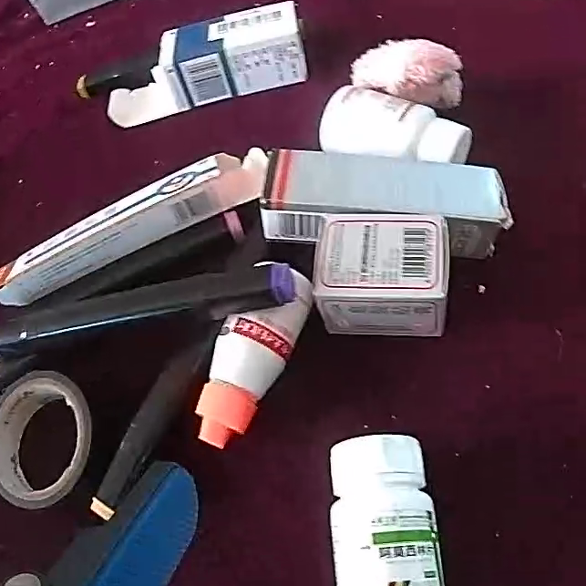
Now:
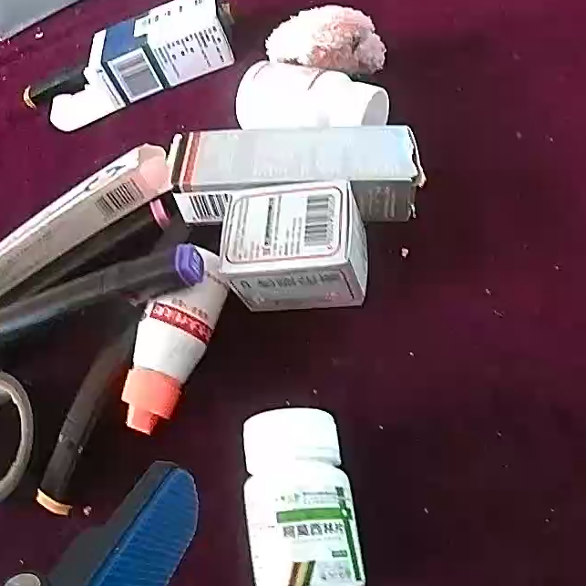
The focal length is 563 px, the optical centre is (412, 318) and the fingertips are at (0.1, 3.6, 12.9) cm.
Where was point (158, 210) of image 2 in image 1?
[233, 222]
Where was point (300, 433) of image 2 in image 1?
[387, 458]
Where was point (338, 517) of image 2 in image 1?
[429, 540]
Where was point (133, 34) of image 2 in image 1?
[207, 37]
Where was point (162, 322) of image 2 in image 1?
[247, 337]
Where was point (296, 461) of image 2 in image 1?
[386, 485]
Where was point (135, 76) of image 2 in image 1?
[205, 80]
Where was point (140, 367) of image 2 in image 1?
[218, 381]
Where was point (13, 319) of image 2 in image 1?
[75, 318]
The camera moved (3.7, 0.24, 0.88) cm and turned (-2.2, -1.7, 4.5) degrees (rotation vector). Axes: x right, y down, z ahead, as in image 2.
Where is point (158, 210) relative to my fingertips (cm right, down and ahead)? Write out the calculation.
Match in image 1: (233, 222)
Lens distortion: too large to triangulate
Estimated depth ≈ 22.0 cm
Right of the camera ≈ -10.9 cm
Down from the camera ≈ -4.6 cm
Offset = (right, down, depth) - fingertips = (-10.9, -4.6, 22.0) - (0.1, 3.6, 12.9) = (-11.0, -8.2, 9.1) cm
Would closing now pinch that exact spot? no
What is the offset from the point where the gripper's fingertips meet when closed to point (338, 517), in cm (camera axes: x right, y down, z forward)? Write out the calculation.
Match in image 1: (429, 540)
Lens distortion: significant, but it mostly cancels in the depth
Without the rotation = (429, 540) rotated by (2.2, 1.7, -4.5) degrees = (462, 513)
Shift in x = 462 - 338 = 124 px
Pixels from centre = 462 - 412 = 50 px
Depth = (focal length * move right - pixels from centre * move ahead) / shift = (563 * 3.7 - 50 * 0.88) / 124 = (2083.1 - 44) / 124 = 2039.1 / 124 = 16.4 cm
Right of the camera ≈ -2.3 cm
Down from the camera ≈ 6.2 cm
Offset = (right, down, depth) - fingertips = (-2.3, 6.2, 16.4) - (0.1, 3.6, 12.9) = (-2.4, 2.6, 3.5) cm
Would closing now pinch that exact spot? no
